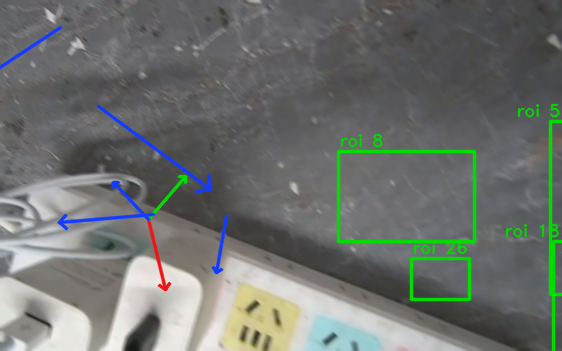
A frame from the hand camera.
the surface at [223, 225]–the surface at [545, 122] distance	18 centimetres
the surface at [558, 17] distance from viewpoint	23 centimetres
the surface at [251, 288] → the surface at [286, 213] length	5 centimetres
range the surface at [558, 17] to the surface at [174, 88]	21 centimetres
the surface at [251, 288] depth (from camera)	20 centimetres
